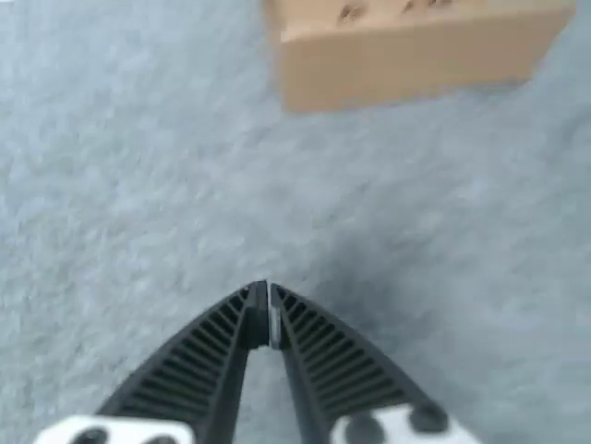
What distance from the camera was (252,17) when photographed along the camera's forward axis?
36.2 centimetres

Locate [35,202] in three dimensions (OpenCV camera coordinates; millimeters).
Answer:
(-161, -12, 261)

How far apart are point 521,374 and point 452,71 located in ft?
0.65

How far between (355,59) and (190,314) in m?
0.18

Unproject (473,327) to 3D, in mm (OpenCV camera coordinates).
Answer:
(92, 55, 216)

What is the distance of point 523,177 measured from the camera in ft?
0.87

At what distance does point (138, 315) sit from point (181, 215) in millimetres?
64

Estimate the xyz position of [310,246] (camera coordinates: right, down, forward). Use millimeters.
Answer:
(10, 14, 242)

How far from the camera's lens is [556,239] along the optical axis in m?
0.24

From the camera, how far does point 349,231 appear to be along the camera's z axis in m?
0.25

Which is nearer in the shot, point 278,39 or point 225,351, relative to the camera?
point 225,351

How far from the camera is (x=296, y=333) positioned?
101 millimetres

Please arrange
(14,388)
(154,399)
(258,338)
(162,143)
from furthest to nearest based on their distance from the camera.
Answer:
(162,143)
(14,388)
(258,338)
(154,399)

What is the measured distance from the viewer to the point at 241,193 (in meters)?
0.26

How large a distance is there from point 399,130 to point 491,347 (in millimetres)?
151

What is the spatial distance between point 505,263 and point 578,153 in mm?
106

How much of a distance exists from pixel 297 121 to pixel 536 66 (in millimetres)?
175

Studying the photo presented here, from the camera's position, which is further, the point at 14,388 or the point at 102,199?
the point at 102,199

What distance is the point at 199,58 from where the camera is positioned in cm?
33.3

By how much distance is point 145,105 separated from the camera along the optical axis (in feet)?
1.00

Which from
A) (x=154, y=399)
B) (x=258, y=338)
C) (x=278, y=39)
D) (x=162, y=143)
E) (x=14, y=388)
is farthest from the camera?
(x=162, y=143)

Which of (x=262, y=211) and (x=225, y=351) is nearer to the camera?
(x=225, y=351)

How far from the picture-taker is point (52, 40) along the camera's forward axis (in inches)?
13.71
